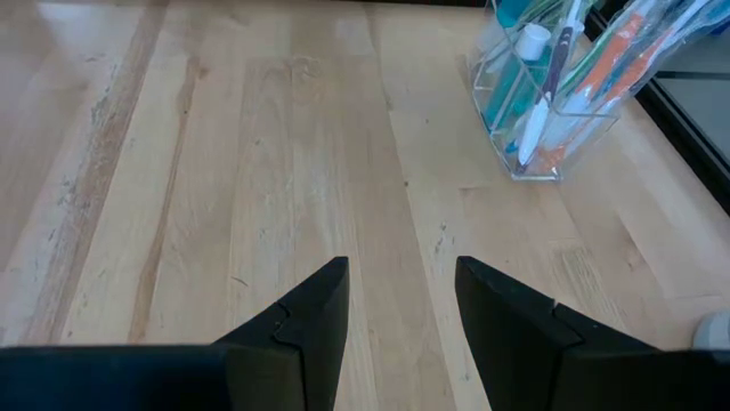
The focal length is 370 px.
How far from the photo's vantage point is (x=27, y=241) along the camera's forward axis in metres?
0.249

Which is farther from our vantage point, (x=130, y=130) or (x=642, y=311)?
(x=130, y=130)

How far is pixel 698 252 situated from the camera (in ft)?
1.008

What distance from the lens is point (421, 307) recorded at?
25.4cm

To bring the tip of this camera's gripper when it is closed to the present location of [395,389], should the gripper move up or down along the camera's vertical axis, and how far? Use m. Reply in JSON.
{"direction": "down", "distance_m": 0.093}

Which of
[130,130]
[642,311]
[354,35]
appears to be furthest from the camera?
[354,35]

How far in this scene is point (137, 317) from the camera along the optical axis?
0.230 meters

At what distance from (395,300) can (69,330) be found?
8.03 inches

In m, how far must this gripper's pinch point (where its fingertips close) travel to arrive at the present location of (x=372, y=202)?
0.192

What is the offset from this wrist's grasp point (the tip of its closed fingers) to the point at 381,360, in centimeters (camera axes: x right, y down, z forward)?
(-0.1, 7.8, 12.3)

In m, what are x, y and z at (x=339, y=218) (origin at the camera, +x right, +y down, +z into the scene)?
(-0.021, 0.009, 0.288)

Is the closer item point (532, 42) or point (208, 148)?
point (532, 42)

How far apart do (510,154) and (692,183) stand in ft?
0.635

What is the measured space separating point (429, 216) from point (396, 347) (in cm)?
10.8

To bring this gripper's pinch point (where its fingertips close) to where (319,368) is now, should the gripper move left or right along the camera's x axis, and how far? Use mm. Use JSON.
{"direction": "left", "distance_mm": 19}

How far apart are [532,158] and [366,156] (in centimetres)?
14.0

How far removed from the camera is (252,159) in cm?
31.1

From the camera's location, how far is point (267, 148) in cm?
31.9

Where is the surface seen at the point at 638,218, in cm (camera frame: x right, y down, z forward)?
(24.0, 1.0, 32.1)

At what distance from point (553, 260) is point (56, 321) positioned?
34.5cm

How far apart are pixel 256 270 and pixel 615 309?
10.37 inches

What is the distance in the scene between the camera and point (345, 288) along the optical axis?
0.090m

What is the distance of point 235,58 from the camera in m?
0.384

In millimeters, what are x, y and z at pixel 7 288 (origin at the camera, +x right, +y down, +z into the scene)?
(-227, 51, 231)

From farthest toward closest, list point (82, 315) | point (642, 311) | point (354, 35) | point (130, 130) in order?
point (354, 35)
point (130, 130)
point (642, 311)
point (82, 315)

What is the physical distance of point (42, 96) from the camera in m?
0.324

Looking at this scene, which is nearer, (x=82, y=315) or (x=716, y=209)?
(x=82, y=315)
